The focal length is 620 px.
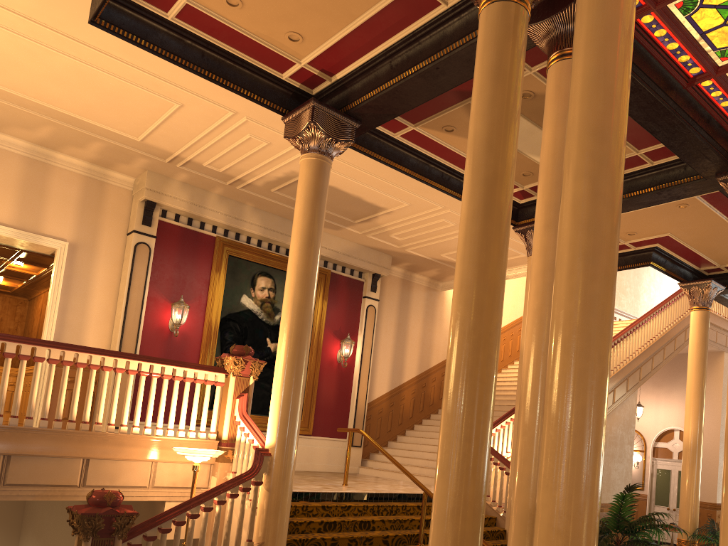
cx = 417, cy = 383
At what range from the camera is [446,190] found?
8.93 meters

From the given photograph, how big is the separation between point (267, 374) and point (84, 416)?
5.47 m

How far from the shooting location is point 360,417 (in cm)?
1335

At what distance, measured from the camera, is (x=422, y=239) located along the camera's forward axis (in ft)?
40.4

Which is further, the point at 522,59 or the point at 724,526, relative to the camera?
the point at 724,526

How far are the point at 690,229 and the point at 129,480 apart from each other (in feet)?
30.2

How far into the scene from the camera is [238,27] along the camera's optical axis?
20.0 feet

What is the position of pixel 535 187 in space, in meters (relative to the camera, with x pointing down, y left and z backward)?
(-2.91, -1.79, -9.19)

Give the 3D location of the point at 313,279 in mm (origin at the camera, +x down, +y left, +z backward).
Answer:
(-1159, 1117, -6884)

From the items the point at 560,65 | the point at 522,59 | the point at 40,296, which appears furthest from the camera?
the point at 40,296

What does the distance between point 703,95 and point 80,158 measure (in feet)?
29.7

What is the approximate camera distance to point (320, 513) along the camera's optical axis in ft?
25.9

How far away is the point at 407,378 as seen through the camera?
14718mm

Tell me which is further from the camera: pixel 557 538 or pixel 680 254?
pixel 680 254

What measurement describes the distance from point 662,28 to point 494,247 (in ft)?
10.6

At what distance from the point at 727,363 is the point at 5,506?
750 inches

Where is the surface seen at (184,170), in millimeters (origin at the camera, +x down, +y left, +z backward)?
(-3437, 3733, -9979)

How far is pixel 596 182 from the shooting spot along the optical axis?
3.47m

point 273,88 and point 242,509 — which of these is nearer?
point 242,509

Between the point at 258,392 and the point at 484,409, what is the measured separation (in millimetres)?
8539

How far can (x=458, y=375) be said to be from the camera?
13.2 ft

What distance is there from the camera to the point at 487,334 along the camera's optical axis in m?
4.02

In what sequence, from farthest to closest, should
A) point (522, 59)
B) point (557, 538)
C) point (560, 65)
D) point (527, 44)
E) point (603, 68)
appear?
point (527, 44), point (560, 65), point (522, 59), point (603, 68), point (557, 538)
